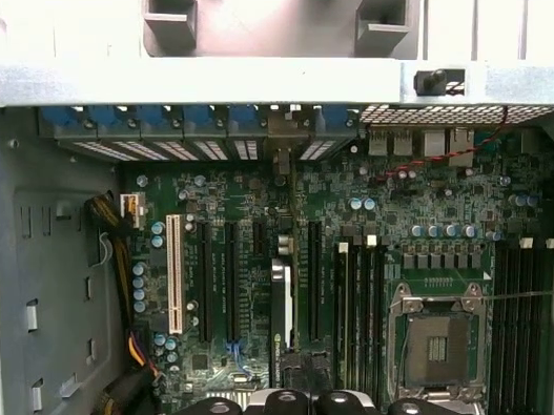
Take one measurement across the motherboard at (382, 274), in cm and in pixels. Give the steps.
Real size ~ 30.8 cm
Edge pixels: (134, 279), (542, 271)
Size in pixels = sqrt((542 - 134)**2 + (279 - 271)**2) = 408 px
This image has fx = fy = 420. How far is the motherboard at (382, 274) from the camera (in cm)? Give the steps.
Distance = focal length * real size / size in pixels = 420 * 30.8 / 408 = 31.7 cm
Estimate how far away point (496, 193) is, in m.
0.314
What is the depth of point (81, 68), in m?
0.149
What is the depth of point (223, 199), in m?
0.306
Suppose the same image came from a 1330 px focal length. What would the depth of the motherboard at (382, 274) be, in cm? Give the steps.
Distance = focal length * real size / size in pixels = 1330 * 30.8 / 408 = 100.4 cm
